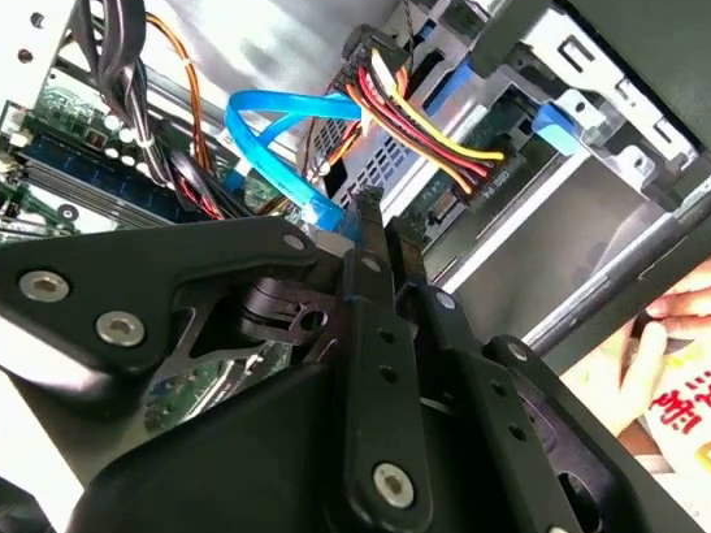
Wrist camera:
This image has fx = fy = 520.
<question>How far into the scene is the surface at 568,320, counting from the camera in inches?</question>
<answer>around 8.3 inches</answer>
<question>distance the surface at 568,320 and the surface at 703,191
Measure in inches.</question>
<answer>around 2.6 inches</answer>
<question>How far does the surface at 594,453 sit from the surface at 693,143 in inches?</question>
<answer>around 4.9 inches</answer>
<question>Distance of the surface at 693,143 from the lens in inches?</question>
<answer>around 6.7 inches</answer>
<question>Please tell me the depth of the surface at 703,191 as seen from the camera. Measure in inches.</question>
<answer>around 7.3 inches</answer>
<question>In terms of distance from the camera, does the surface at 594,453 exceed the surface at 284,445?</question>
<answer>yes</answer>
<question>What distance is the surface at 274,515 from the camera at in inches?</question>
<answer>around 2.4 inches</answer>
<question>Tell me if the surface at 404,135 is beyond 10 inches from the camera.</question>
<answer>no</answer>
